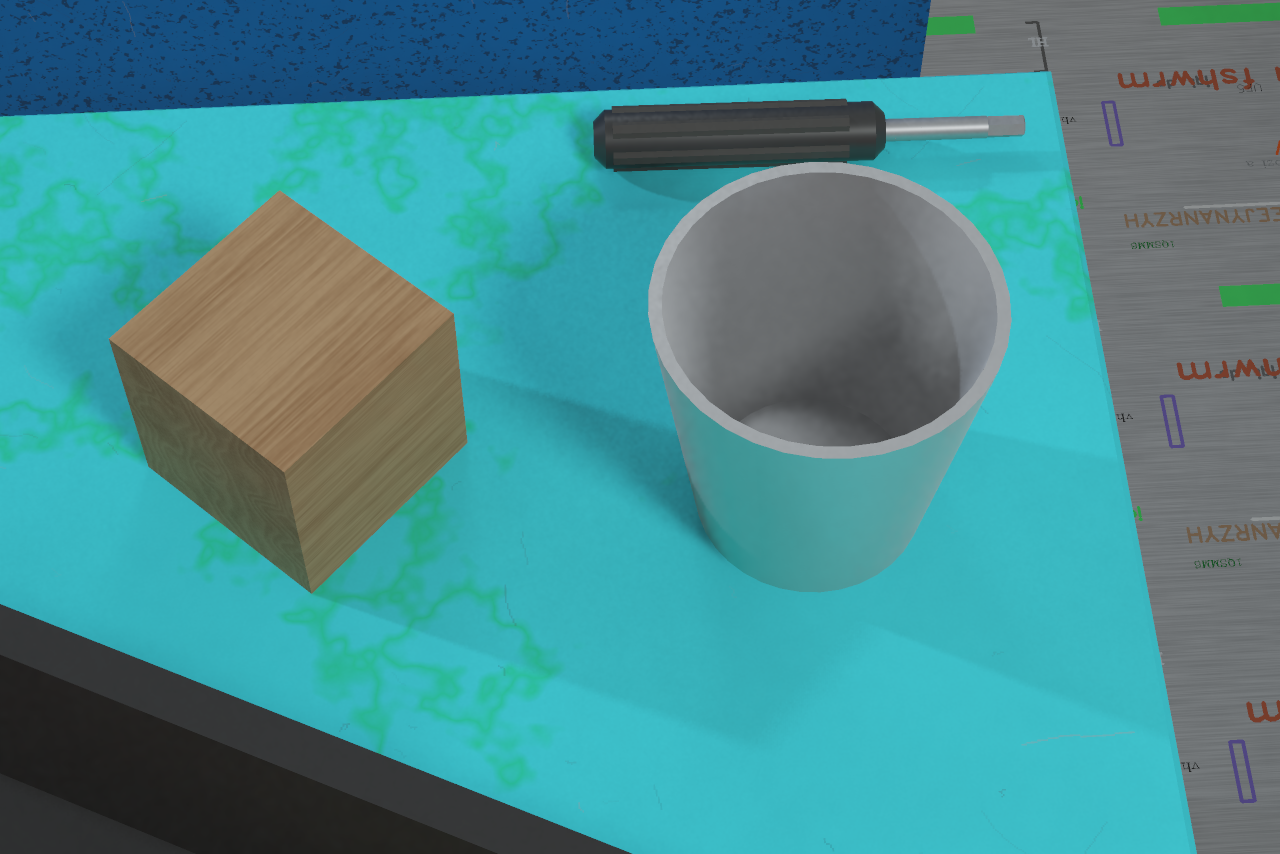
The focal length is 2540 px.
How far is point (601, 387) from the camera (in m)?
0.64
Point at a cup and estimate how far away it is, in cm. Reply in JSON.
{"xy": [823, 360], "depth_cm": 62.2}
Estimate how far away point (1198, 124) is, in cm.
185.3
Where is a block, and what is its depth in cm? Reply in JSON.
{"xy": [294, 388], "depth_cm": 57.3}
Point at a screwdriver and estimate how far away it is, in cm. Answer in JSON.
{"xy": [769, 133], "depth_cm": 66.5}
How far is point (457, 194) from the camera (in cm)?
67.3
